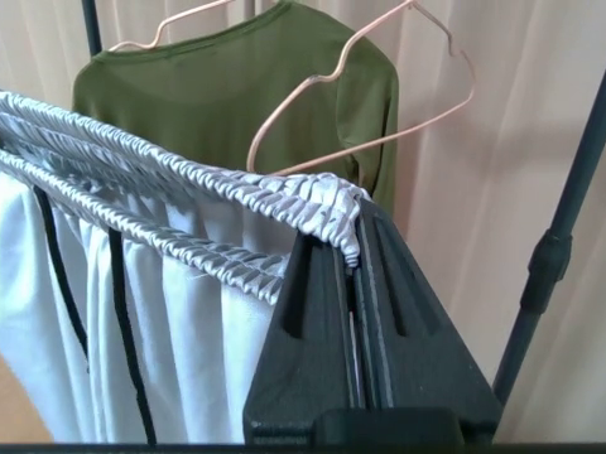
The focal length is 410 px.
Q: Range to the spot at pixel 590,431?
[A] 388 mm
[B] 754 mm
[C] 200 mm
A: B
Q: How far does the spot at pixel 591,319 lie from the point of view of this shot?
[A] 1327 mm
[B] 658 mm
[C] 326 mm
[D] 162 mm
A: B
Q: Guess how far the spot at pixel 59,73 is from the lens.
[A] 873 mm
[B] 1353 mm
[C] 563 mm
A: A
